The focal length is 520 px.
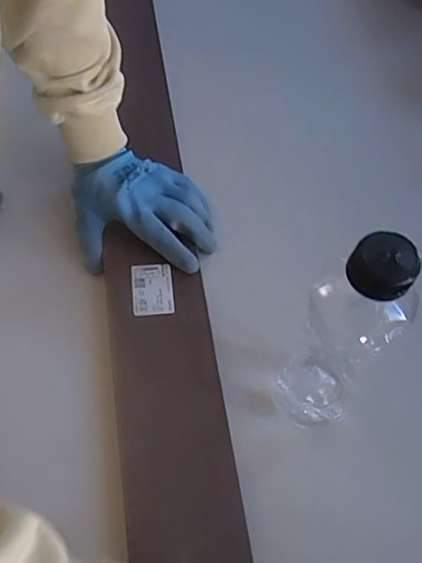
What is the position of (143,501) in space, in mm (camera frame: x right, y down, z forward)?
(-57, 186, 414)

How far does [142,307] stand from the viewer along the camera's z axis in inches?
20.59

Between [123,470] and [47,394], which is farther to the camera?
[47,394]

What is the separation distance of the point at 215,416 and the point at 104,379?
0.116m

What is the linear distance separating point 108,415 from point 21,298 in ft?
0.578

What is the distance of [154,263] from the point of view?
54.9cm

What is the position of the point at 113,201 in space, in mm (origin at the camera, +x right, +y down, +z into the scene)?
(-100, -77, 551)

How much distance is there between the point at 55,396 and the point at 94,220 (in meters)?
0.189

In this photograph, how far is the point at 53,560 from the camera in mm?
273

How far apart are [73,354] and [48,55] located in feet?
0.900

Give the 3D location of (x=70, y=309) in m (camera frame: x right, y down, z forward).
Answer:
(-0.149, 0.032, 0.553)

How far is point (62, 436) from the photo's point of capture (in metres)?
0.503

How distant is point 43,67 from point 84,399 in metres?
0.308

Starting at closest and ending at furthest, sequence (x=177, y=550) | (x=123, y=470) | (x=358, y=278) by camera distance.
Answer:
(x=358, y=278), (x=177, y=550), (x=123, y=470)

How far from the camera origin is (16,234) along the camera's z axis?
585mm

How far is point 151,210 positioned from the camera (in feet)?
1.823

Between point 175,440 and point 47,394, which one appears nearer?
point 175,440

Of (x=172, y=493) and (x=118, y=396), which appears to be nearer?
(x=172, y=493)

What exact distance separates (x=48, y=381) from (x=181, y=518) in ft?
0.697

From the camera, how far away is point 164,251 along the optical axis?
54.5 centimetres

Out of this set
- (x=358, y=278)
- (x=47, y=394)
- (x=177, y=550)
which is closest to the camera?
(x=358, y=278)

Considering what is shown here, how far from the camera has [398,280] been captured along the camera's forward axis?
0.993 ft

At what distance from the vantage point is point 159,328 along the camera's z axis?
50.8 centimetres
